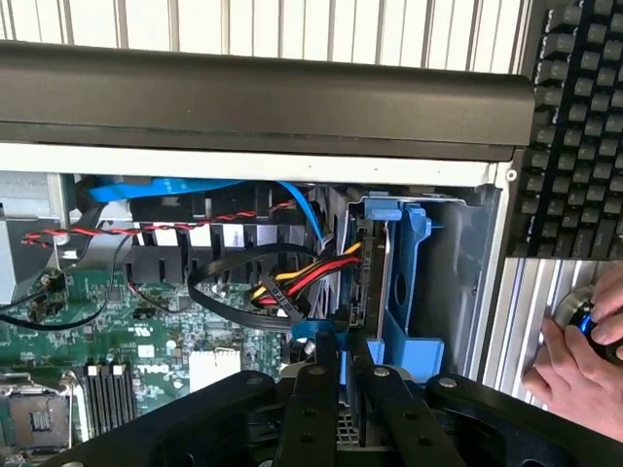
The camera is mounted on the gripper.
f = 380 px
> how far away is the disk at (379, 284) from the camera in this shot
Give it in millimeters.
197 mm.
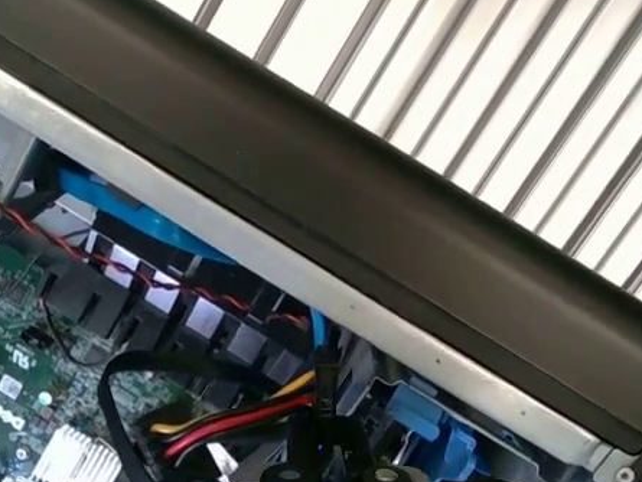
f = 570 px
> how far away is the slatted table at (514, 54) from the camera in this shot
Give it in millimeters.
319 mm.
